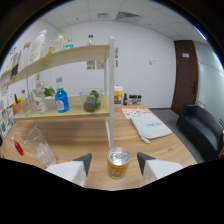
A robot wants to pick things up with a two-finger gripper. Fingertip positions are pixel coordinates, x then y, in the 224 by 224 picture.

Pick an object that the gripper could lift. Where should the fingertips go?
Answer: [[102, 161], [133, 163]]

